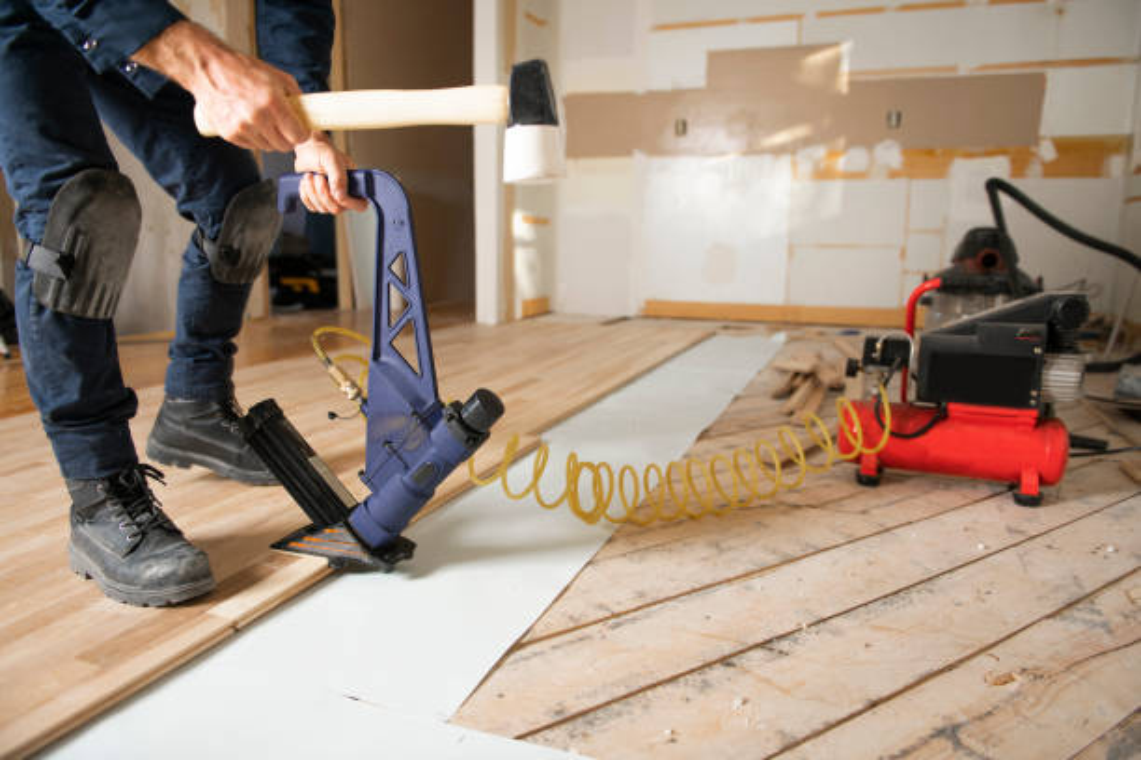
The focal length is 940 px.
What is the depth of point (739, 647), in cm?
123.0
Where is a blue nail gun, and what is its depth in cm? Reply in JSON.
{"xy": [386, 408], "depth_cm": 142.1}
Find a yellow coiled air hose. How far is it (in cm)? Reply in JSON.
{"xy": [672, 479], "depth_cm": 190.6}
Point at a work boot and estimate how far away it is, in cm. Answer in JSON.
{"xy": [133, 542], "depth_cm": 131.2}
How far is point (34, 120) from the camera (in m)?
1.267
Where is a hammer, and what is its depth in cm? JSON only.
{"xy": [452, 108], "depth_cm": 119.8}
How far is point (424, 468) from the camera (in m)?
1.340
